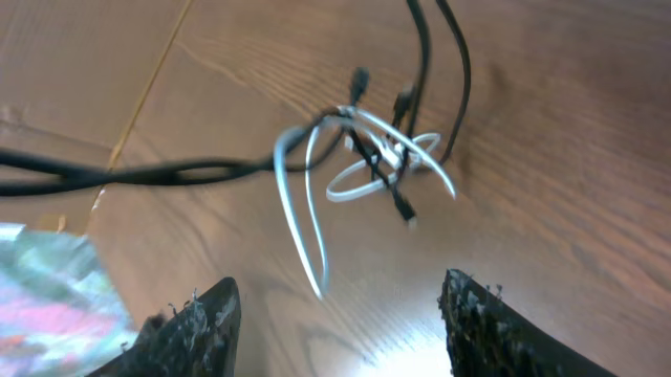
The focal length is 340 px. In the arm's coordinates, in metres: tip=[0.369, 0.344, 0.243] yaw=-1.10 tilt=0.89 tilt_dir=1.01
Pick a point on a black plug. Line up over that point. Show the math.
Black plug: at (360, 78)
Where the gripper would land: (485, 299)
Error right in the picture ≈ -0.109 m
Error up in the picture ≈ 0.254 m
Picture right, in the arm's axes = (cos(yaw), sin(yaw)) = (cos(-1.10), sin(-1.10)) = (0.454, -0.891)
Picture up, in the arm's axes = (-sin(yaw), cos(yaw)) = (0.891, 0.454)
Move = error right · picture right + error up · picture up = -0.109 · (0.454, -0.891) + 0.254 · (0.891, 0.454) = (0.177, 0.212) m
Goal = tip + move = (0.369, 0.344) + (0.177, 0.212) = (0.546, 0.556) m
Length of the move = √(0.177² + 0.212²) = 0.276 m
Lined up to begin with (within 0.02 m)? 0.276 ≥ 0.02, so no
